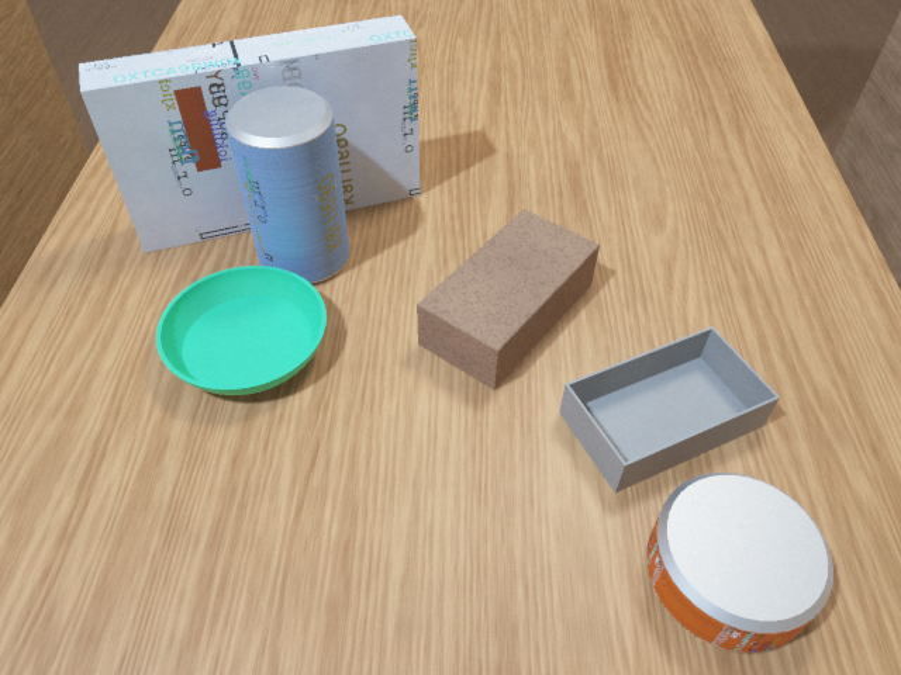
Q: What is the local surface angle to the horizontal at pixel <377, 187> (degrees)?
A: 90
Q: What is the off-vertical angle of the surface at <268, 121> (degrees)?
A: 90
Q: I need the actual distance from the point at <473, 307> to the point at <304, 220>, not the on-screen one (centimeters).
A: 12.5
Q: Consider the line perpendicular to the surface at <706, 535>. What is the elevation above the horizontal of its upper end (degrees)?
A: 90
